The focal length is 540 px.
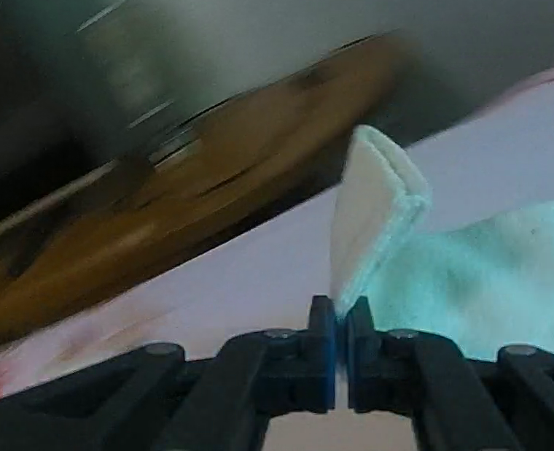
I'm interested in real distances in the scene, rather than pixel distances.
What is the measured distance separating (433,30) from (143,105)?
1.902ft

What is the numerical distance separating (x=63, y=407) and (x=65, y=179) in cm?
82.0

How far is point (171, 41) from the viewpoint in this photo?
3.178ft

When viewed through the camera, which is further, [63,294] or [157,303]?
[63,294]

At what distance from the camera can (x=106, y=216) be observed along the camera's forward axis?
83.4 centimetres

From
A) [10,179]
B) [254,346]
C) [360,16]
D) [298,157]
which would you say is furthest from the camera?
[360,16]

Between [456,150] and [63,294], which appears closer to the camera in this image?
[456,150]

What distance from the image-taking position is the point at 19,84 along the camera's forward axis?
29.33 inches

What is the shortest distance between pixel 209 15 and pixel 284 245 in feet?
2.37

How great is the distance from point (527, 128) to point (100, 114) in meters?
0.67

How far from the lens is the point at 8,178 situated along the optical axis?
0.82 m

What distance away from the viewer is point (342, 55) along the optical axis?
97.9 cm

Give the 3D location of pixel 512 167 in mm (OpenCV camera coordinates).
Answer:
(151, -36, 324)

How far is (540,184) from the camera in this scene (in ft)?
0.97

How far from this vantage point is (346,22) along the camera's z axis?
989 millimetres

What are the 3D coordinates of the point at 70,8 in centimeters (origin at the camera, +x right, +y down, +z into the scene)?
(-40.6, -40.3, 92.9)

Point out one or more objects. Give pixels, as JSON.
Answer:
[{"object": "sleeve", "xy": [521, 284]}]

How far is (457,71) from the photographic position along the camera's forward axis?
3.417 feet
